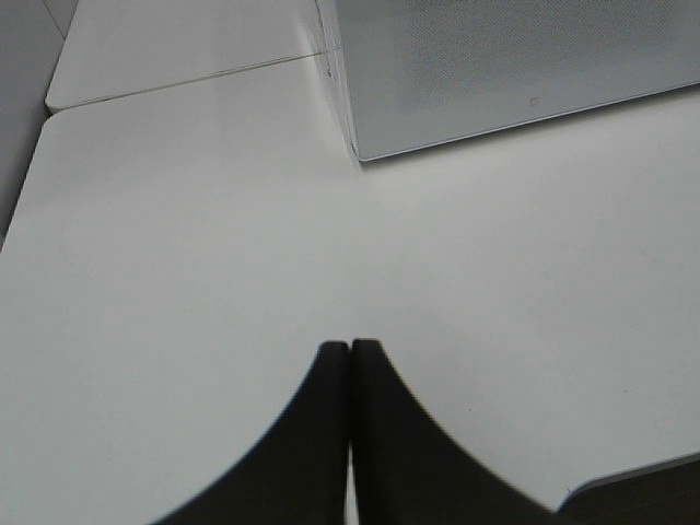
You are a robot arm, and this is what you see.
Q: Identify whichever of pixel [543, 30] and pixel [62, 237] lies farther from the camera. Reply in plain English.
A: Of pixel [543, 30] and pixel [62, 237], the one farther from the camera is pixel [62, 237].
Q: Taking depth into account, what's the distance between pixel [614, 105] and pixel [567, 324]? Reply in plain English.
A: Pixel [614, 105] and pixel [567, 324] sit about 267 mm from each other.
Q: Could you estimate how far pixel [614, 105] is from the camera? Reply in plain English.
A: The camera depth at pixel [614, 105] is 539 mm.
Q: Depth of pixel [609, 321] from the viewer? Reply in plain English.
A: The z-distance from the camera to pixel [609, 321] is 386 mm.
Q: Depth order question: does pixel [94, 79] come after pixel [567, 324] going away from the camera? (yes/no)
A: Yes.
